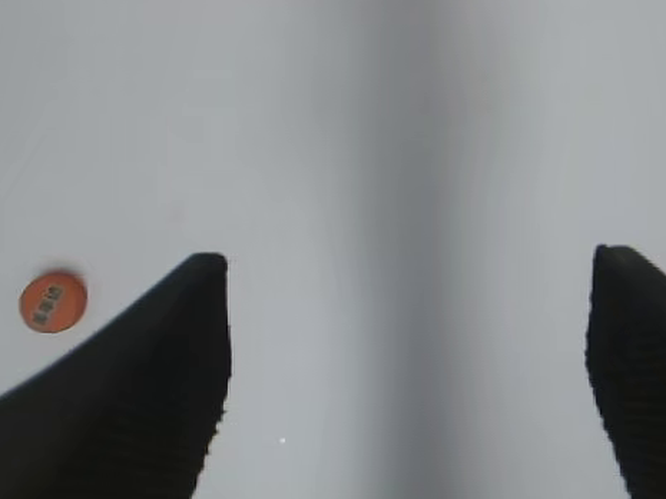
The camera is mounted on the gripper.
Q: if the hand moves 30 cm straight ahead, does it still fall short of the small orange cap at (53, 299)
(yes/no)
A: no
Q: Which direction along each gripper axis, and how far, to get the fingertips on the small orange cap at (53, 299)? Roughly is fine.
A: left 0.18 m, down 0.14 m, forward 0.20 m
